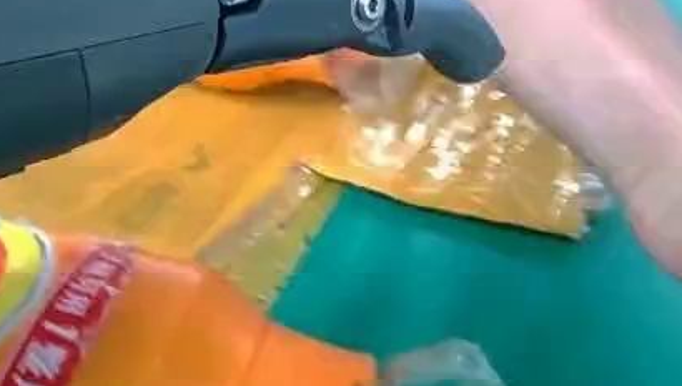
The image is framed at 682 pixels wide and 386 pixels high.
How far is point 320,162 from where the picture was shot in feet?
1.02

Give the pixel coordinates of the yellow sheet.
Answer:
(175,168)

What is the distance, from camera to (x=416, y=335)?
0.24 meters

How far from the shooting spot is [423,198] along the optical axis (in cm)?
29.3

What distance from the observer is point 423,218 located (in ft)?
0.94

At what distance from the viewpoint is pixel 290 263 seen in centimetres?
26.7

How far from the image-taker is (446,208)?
0.29 m
